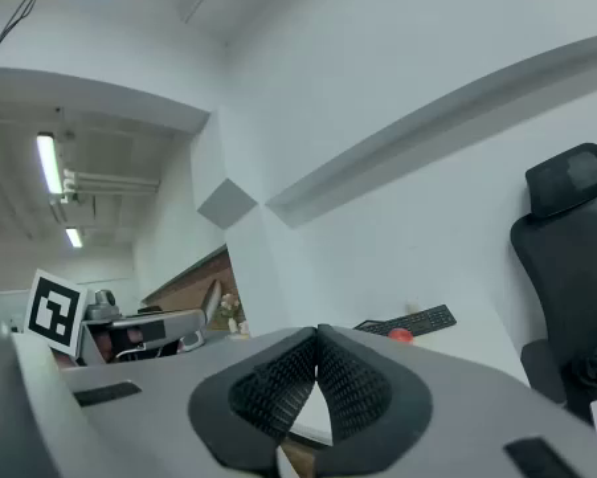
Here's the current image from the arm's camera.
lens-to-surface at [317, 201] distance ... 42.0 inches
the surface at [461, 266] depth value ... 25.0 inches
which farther the surface at [174, 184] vs the surface at [160, 162] ... the surface at [160, 162]
Euclidean the surface at [322, 311]–the surface at [261, 260] ... 17.7 inches
farther from viewpoint the surface at [368, 301] vs the surface at [322, 311] ... the surface at [322, 311]
viewer distance to the surface at [261, 260] ... 43.6 inches
